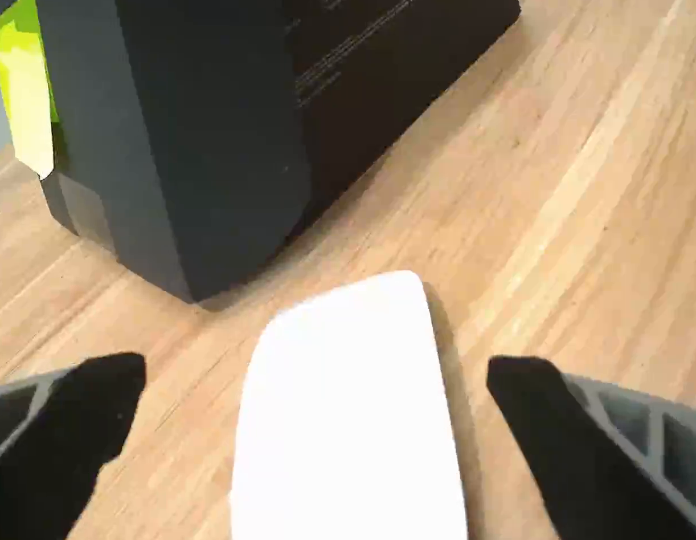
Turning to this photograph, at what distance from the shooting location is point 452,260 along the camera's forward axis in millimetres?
193

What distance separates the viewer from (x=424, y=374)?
145mm

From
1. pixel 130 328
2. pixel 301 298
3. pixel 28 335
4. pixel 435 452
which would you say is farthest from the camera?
pixel 28 335

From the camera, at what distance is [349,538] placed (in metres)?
0.124

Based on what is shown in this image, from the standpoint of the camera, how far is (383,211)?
0.231m

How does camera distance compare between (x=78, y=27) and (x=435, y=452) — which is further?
(x=78, y=27)

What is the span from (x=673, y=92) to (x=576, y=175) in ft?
0.199

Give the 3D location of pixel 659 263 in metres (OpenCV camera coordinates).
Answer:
(0.090, -0.001, 0.158)

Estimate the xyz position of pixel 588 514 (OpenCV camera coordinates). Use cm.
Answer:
(3.5, 3.6, 8.0)

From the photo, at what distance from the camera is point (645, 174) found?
0.185 meters

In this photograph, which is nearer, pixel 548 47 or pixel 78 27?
pixel 78 27

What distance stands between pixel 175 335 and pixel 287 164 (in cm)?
8.5

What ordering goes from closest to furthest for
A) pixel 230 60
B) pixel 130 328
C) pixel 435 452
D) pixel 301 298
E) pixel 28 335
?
pixel 435 452, pixel 230 60, pixel 301 298, pixel 130 328, pixel 28 335

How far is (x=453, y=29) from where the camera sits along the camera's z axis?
0.921 feet

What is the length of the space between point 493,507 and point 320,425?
4.6 centimetres

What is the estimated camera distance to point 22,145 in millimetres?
298

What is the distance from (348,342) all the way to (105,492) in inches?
3.77

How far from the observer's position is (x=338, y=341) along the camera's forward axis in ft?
0.548

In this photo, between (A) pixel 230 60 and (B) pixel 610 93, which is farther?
(B) pixel 610 93

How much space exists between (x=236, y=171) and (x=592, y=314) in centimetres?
12.7

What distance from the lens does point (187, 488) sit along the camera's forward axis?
0.166 m

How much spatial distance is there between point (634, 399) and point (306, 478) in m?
0.081

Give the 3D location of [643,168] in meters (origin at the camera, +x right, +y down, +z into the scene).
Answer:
(0.103, -0.034, 0.188)
